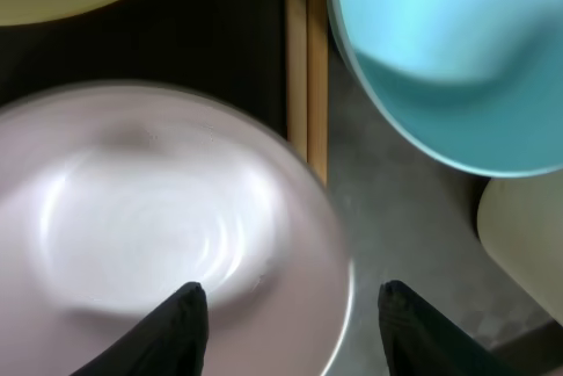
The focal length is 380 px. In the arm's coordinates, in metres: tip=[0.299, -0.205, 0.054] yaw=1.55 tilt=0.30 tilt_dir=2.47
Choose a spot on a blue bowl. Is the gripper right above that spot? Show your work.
Blue bowl: pixel (510, 113)
Going straight down, the gripper lands at: (263, 227)
Gap right in the image ≈ 0.085 m
Gap up in the image ≈ 0.045 m
Image right, in the arm's axes = (cos(yaw), sin(yaw)) = (cos(1.55), sin(1.55)) = (0.021, 1.000)
Image up, in the arm's axes = (-sin(yaw), cos(yaw)) = (-1.000, 0.021)
Move = gap right · image right + gap up · image up = 0.085 · (0.021, 1.000) + 0.045 · (-1.000, 0.021) = (-0.043, 0.086) m
Target = tip + move = (0.299, -0.205) + (-0.043, 0.086) = (0.256, -0.119) m
Length of the move = √((-0.043)² + 0.086²) = 0.096 m
Lined up (within 0.02 m)? 0.096 ≥ 0.02, so no
